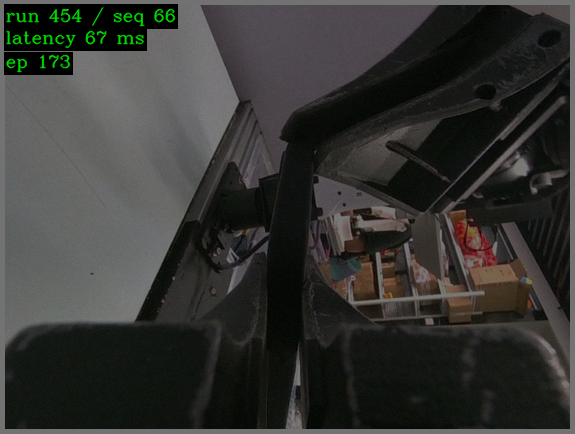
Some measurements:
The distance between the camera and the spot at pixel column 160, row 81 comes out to 44.7cm.
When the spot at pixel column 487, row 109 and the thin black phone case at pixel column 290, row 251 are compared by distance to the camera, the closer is the thin black phone case at pixel column 290, row 251.
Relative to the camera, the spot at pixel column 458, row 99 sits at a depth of 14.9cm.
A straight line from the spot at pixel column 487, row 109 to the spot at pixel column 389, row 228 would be 146.8cm long.
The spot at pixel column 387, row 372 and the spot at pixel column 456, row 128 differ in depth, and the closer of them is the spot at pixel column 387, row 372.
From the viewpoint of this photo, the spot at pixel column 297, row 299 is 10.5cm away.
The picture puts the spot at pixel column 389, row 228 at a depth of 158.1cm.
